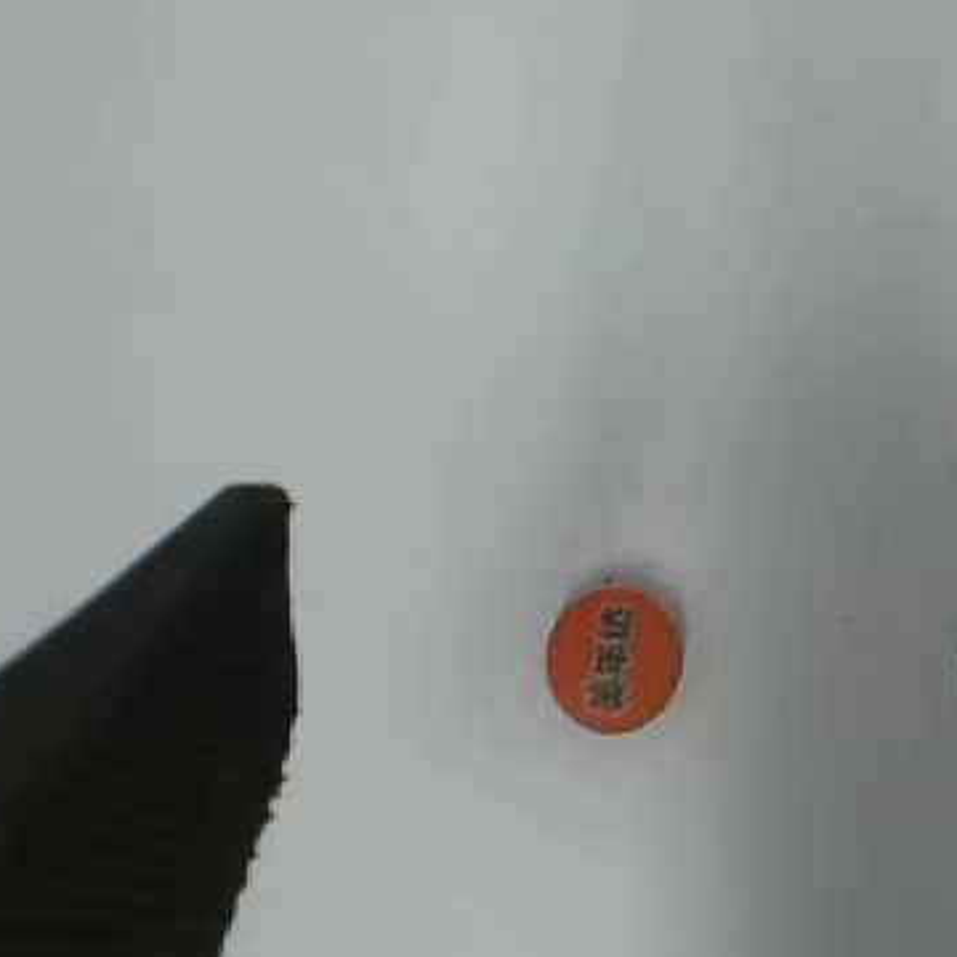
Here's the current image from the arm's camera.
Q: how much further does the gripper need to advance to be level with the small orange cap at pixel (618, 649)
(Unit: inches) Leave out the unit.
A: 4.5
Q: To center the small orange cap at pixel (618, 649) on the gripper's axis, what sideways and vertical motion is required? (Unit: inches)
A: 0.1 left, 4.0 down
